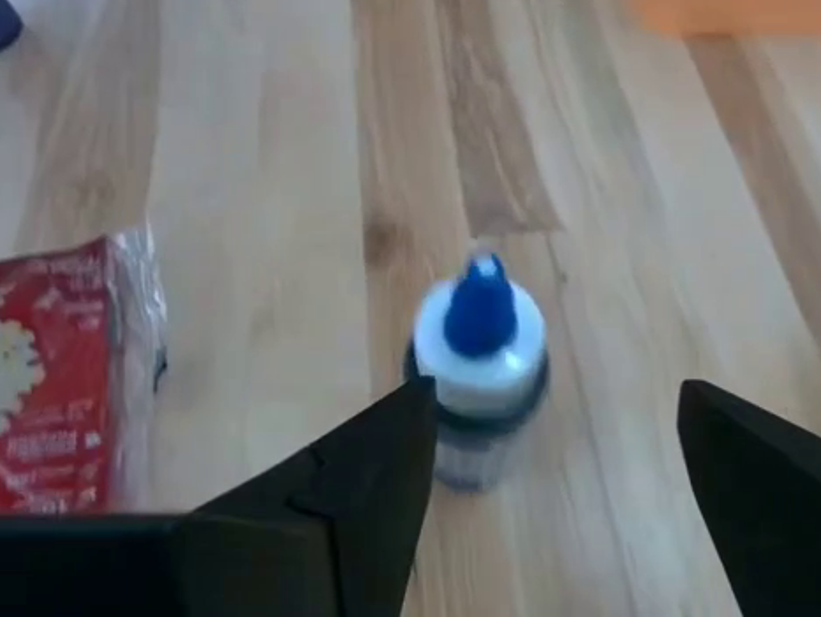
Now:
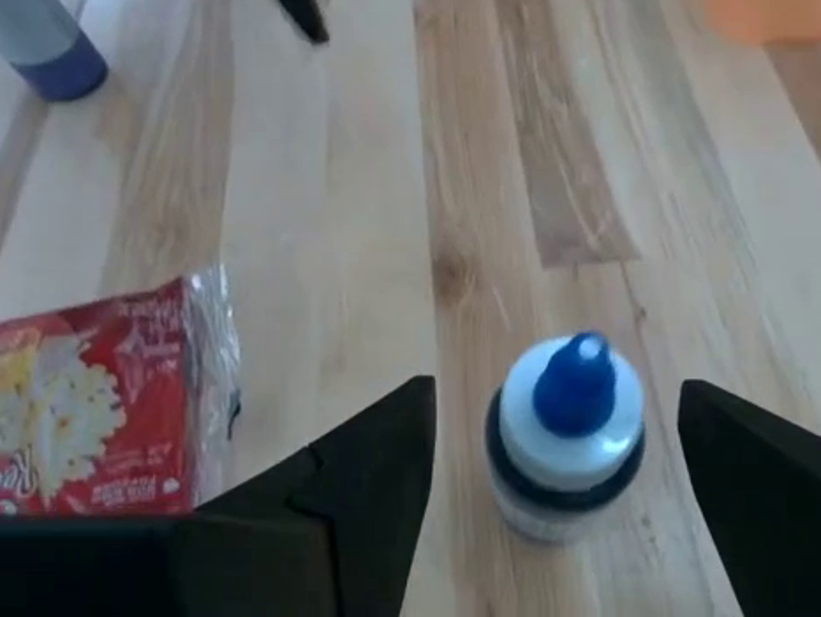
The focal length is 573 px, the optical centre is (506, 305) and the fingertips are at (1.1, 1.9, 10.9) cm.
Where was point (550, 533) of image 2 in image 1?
[467, 467]
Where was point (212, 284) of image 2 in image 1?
[138, 244]
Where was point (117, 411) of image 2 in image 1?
[34, 367]
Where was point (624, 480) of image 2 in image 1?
[533, 402]
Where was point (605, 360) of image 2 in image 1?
[502, 278]
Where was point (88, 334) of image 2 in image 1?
[3, 290]
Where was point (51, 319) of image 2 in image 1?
out of view
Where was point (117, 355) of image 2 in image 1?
[34, 311]
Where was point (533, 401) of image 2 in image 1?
[443, 328]
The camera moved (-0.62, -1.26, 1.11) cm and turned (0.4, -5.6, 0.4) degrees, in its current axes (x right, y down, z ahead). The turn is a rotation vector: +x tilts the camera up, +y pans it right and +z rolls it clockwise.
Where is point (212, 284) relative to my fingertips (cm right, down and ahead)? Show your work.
Match in image 1: (138, 244)
Lens distortion: small
Corrected for the turn = (138, 244) rotated by (-0.4, 5.6, -0.4) degrees = (212, 254)
Disparity in y = 254 − 284 = -30 px
Pixels from centre = 254 − 305 = -51 px
Depth = (focal length × move down − pixels from centre × move ahead) / disparity = (573 × (-1.26) − (-51) × 1.11) / (-30) = (-721.98 − (-56.61)) / (-30) = -665.37 / (-30) = 22.2 cm
Right of the camera = (x − centre x) × depth / focal length = (212 − 506) × 22.2 / 573 = -11.4 cm
Down from the camera = (y − centre y) × depth / focal length = (284 − 305) × 22.2 / 573 = -0.8 cm
From the fingertips = (right, down, depth) − fingertips = (-11.4, -0.8, 22.2) − (1.1, 1.9, 10.9) = (-12.5, -2.7, 11.3) cm
If I closed now, would that point be between the fingertips? no
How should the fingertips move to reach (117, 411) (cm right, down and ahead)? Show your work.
Match in image 1: (34, 367)
Lens distortion: small
Corrected for the turn = (34, 367) rotated by (-0.4, 5.6, -0.4) degrees = (121, 369)
Disparity in y = 369 − 411 = -42 px
Pixels from centre = 369 − 305 = 64 px
Depth = (focal length × move down − pixels from centre × move ahead) / disparity = (573 × (-1.26) − 64 × 1.11) / (-42) = (-721.98 − 71.04) / (-42) = -793.02 / (-42) = 18.9 cm
Right of the camera ≈ -13.0 cm
Down from the camera ≈ 3.5 cm
From the fingertips = (right, down, depth) − fingertips = (-13.0, 3.5, 18.9) − (1.1, 1.9, 10.9) = (-14.1, 1.6, 8.0) cm
If I closed now, would that point be between the fingertips? no
